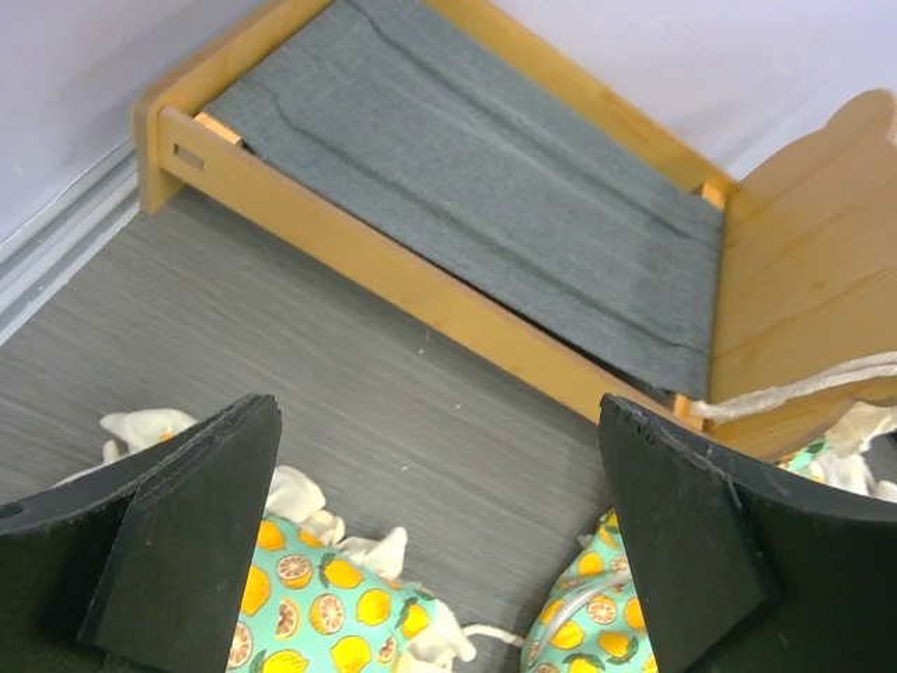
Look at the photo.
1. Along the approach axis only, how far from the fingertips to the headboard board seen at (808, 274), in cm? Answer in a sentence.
Moving straight along its axis, the tool tip reaches the level of the headboard board seen at (808, 274) after 24.4 centimeters.
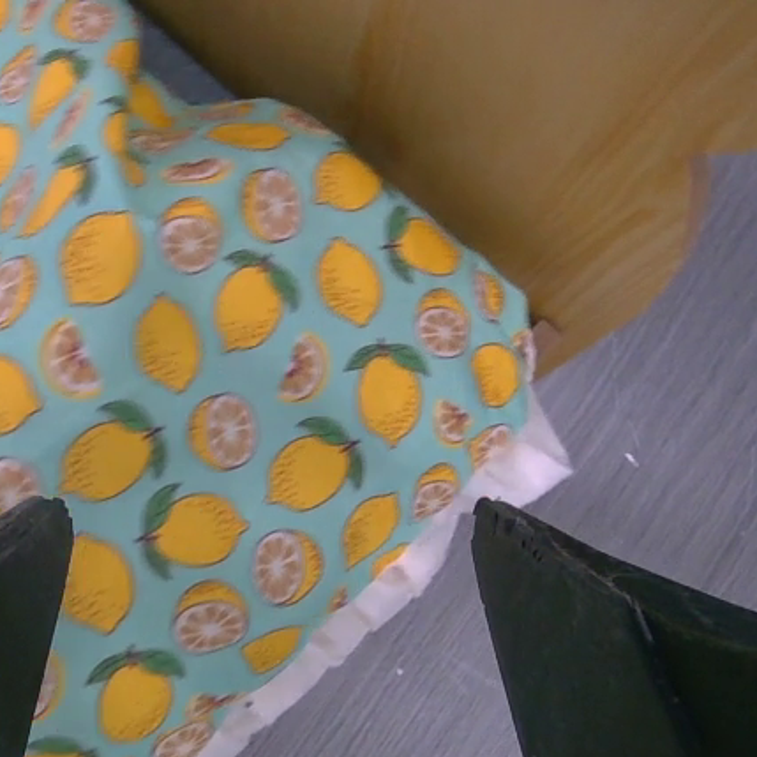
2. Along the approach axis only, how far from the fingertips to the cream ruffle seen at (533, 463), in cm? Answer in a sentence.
Moving straight along its axis, the tool tip reaches the level of the cream ruffle seen at (533, 463) after 5.8 centimeters.
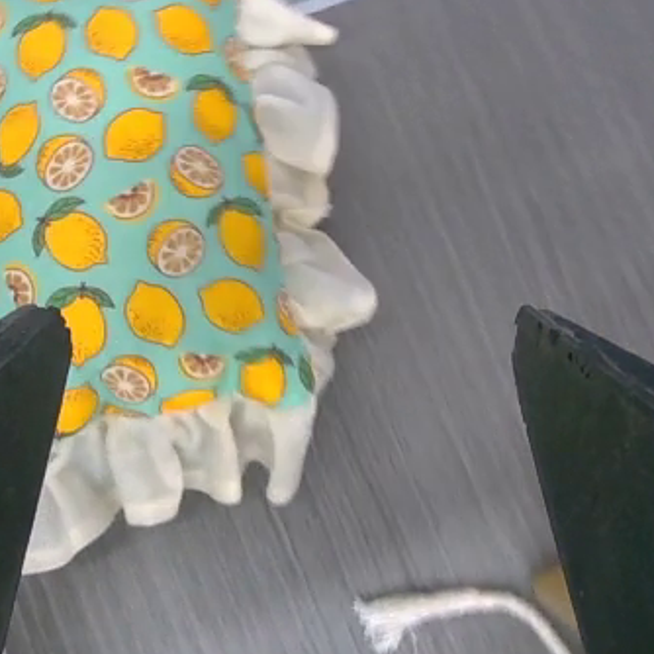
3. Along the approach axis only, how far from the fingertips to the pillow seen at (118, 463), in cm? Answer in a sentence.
Moving straight along its axis, the tool tip reaches the level of the pillow seen at (118, 463) after 3.8 centimeters.
